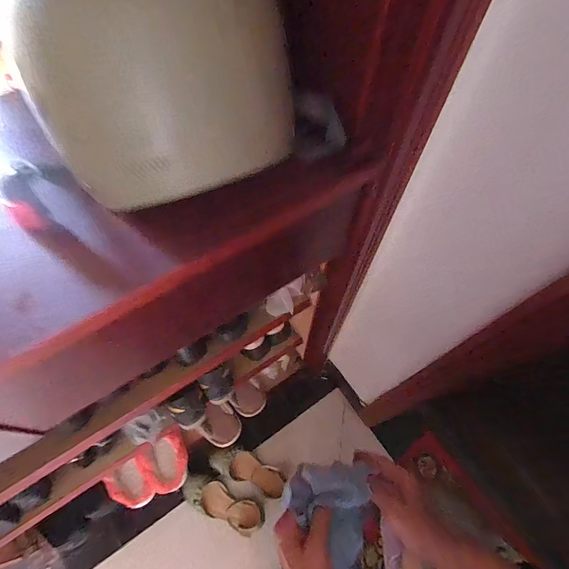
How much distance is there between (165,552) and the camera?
3.443ft

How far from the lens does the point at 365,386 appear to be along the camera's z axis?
105.8 centimetres

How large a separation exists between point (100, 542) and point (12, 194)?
1040 mm

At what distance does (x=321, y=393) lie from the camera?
1153 millimetres

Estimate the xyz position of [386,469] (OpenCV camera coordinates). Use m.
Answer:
(0.140, 0.252, 0.458)

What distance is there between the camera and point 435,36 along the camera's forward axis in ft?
0.750

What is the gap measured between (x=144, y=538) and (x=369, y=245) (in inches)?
45.56

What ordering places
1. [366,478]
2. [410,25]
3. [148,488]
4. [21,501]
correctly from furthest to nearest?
1. [148,488]
2. [21,501]
3. [366,478]
4. [410,25]

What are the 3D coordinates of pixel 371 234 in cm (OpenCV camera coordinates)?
(11.4, -6.6, 44.1)

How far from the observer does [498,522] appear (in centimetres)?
101.4

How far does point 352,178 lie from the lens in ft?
1.123

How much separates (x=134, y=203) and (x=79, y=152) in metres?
0.051

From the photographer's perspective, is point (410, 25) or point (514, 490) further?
point (514, 490)

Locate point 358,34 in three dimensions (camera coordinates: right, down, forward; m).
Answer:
(0.055, -0.185, 0.249)

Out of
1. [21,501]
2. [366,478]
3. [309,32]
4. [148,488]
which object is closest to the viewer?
[309,32]

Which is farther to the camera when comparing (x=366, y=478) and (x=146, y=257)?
(x=366, y=478)

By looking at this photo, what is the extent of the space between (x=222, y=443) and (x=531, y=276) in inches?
32.12

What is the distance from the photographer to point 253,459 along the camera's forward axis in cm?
99.7

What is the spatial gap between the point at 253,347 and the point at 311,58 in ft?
2.113

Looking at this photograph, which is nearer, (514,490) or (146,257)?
(146,257)

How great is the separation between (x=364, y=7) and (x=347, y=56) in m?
0.033

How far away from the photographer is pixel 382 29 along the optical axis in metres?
0.240

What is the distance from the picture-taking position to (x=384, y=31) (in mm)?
241
